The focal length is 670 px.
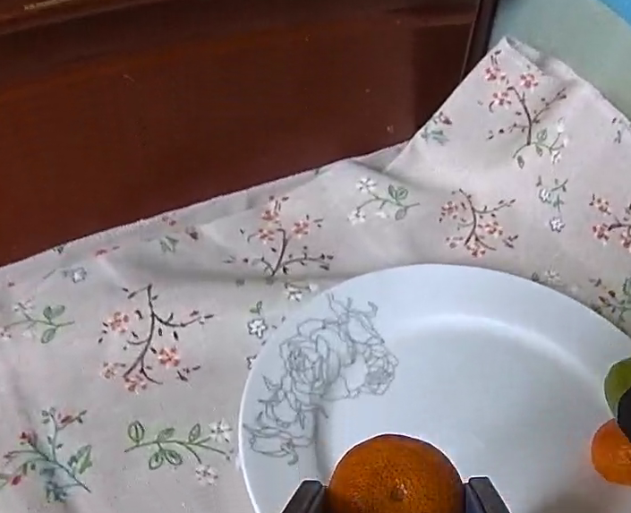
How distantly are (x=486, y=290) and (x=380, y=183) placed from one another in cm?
9.5

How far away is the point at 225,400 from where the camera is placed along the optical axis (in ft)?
0.943

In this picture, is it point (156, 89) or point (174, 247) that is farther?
point (174, 247)

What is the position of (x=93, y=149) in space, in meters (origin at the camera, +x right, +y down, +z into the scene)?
(-0.109, -0.053, 0.313)

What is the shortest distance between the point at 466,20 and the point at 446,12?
0.018 m

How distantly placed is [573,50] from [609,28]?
0.100 feet

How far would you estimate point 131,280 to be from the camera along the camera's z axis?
324mm

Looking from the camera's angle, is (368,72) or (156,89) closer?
(156,89)

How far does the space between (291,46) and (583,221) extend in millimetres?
191

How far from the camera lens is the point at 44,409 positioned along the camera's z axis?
10.80 inches

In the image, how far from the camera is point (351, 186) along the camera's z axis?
0.391m

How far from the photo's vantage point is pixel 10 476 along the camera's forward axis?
24.6 centimetres

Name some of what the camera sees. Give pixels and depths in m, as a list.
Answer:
- large orange mandarin [394,502]: 0.132 m
- brown wooden cabinet [113,93]: 0.299 m
- white plate [489,343]: 0.320 m
- floral cloth [59,396]: 0.280 m

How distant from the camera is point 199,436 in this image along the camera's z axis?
27.2cm

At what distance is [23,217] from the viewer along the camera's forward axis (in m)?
0.313

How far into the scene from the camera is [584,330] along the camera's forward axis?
1.050 ft

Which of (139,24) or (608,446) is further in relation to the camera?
(139,24)

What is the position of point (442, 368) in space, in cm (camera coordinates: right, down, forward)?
(5.9, 5.2, 30.6)
